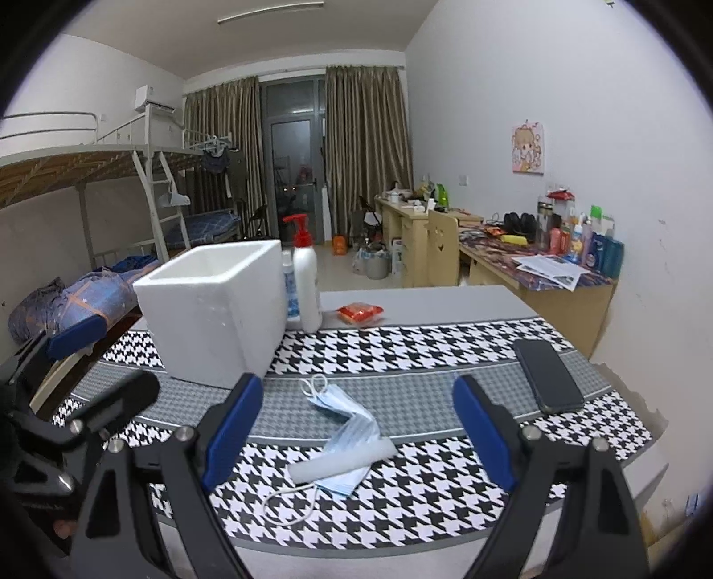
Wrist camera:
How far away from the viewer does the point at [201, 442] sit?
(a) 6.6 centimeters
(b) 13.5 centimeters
(a) 6.6 centimeters

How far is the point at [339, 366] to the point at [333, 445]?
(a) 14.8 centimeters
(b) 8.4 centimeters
(a) 14.8 centimeters

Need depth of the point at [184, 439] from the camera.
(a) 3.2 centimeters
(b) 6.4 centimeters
(b) 6.4 centimeters

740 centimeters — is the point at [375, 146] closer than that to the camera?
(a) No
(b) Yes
(b) Yes

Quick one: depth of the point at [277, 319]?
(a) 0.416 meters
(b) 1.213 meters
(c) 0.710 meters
(a) 0.416 meters

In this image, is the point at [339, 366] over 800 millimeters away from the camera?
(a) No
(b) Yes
(a) No

